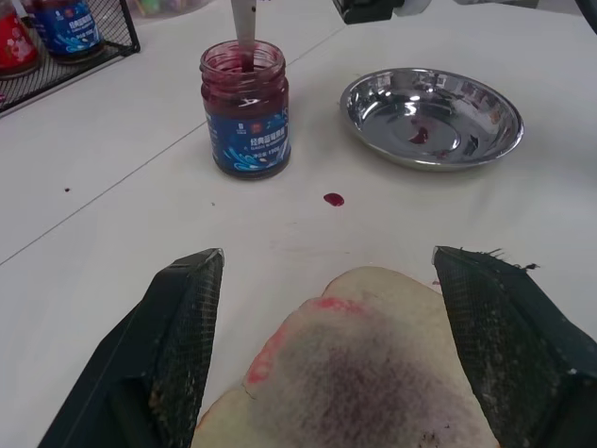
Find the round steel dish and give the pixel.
(x=459, y=101)
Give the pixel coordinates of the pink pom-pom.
This image doesn't seem to have a pink pom-pom in it.
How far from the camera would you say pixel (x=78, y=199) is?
26.7cm.
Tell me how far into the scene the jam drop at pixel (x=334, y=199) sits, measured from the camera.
26.5cm.
